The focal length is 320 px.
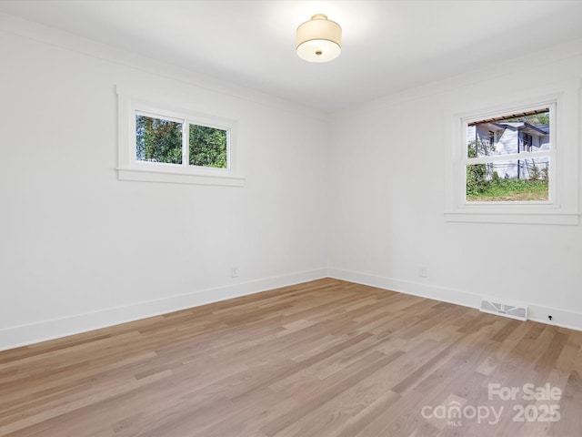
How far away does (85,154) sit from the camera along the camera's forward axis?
2896mm

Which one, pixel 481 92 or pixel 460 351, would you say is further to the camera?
pixel 481 92

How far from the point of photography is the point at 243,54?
10.3ft

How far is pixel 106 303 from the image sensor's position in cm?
301

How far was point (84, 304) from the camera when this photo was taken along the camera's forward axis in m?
2.88

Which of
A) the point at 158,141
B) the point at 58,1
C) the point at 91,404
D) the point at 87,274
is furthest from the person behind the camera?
the point at 158,141

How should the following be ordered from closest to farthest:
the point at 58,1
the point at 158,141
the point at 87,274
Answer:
1. the point at 58,1
2. the point at 87,274
3. the point at 158,141

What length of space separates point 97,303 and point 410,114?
4120mm

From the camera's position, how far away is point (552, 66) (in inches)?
120

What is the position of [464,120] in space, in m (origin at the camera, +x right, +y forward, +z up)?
(2.02, 3.71, 1.14)

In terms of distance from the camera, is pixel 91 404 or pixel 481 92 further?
pixel 481 92

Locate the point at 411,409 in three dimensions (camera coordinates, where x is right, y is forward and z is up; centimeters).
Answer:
(65, 173, -104)

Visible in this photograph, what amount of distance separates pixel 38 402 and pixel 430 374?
7.77 ft

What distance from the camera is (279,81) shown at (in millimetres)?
3830

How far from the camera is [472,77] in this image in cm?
355

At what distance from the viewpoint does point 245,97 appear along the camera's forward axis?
13.3ft

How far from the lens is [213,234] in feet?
12.4

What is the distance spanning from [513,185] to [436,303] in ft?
4.99

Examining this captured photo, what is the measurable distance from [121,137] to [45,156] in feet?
2.10

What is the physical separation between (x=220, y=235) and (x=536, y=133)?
356cm

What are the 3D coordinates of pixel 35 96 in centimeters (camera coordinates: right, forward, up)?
(-213, 267, 102)

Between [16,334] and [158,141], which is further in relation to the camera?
[158,141]

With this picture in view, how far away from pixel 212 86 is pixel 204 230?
1.69 meters
